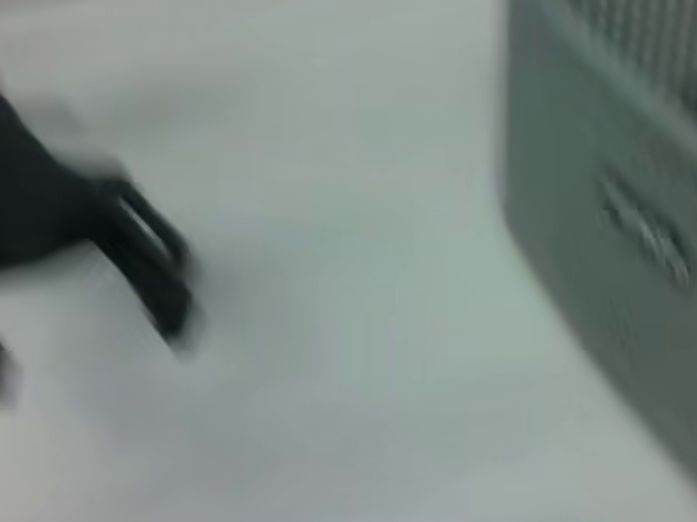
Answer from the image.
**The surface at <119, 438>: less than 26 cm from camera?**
No.

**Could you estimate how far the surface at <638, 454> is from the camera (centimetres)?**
Roughly 44.1 cm.

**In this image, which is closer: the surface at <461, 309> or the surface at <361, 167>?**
The surface at <461, 309>.

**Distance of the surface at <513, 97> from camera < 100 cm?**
Yes.

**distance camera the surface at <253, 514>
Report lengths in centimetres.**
Roughly 43.5 cm.

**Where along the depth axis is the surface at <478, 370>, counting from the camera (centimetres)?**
Roughly 48.6 cm.

